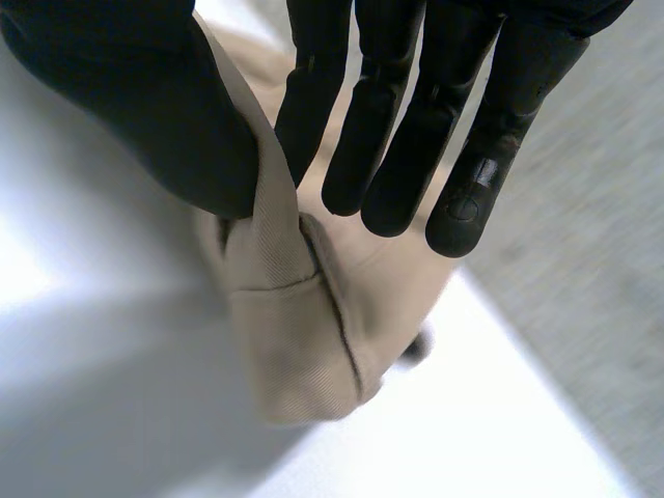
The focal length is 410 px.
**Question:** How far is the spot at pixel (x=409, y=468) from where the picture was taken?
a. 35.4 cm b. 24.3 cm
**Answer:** b

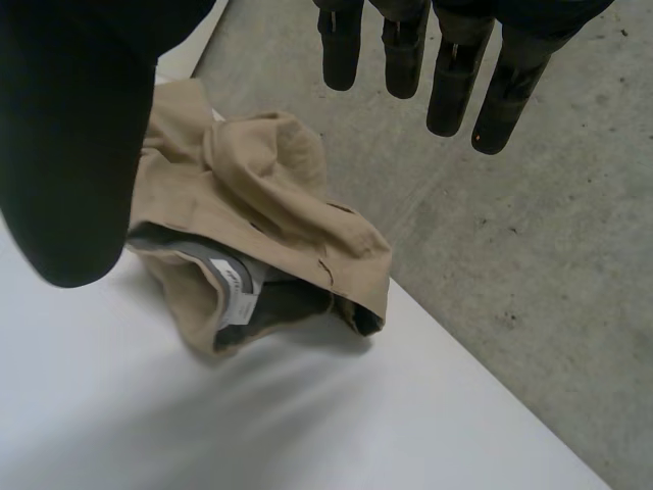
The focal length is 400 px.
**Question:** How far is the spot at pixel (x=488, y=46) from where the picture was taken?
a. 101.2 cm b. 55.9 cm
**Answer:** b

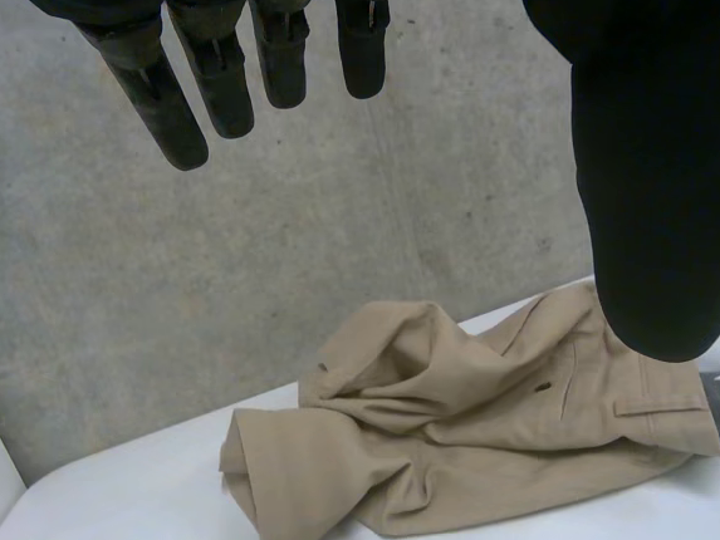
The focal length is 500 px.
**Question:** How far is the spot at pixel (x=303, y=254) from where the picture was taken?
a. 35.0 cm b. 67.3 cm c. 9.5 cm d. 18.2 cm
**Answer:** b

